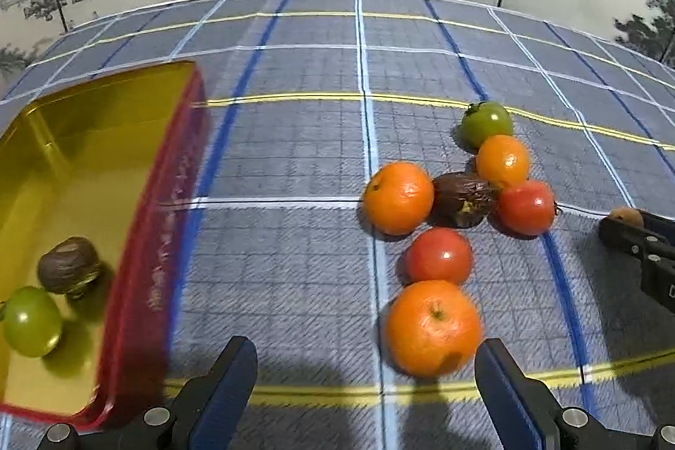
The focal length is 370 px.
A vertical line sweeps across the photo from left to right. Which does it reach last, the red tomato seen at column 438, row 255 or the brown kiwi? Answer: the brown kiwi
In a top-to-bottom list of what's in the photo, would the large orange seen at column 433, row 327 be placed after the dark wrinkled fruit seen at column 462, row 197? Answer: yes
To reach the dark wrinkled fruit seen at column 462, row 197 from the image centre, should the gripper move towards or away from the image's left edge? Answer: away from
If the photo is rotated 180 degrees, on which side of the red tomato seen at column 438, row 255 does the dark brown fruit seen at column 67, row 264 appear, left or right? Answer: right
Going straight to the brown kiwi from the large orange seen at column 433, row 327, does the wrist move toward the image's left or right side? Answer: right
